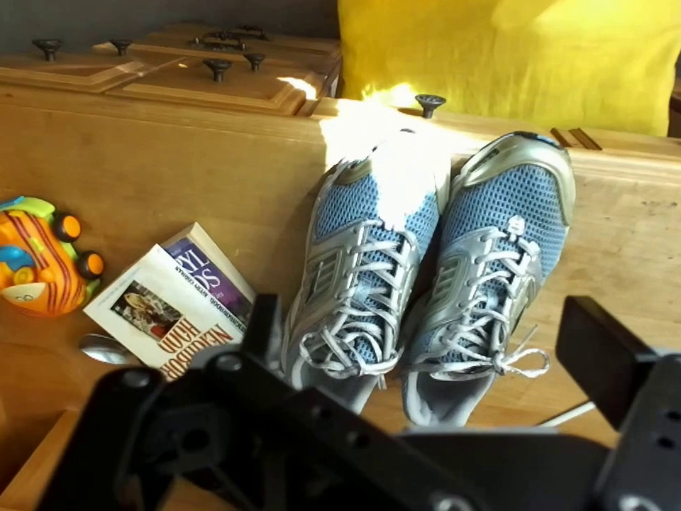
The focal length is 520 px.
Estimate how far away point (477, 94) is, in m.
0.621
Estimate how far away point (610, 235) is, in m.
0.452
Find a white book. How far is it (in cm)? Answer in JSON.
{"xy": [156, 309], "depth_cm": 49.7}
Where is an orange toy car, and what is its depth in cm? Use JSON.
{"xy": [46, 282], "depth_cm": 48.3}
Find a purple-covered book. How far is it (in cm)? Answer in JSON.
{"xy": [194, 260], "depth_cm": 48.3}
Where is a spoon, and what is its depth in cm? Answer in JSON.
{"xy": [99, 346], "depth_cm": 57.0}
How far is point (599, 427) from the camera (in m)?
0.554
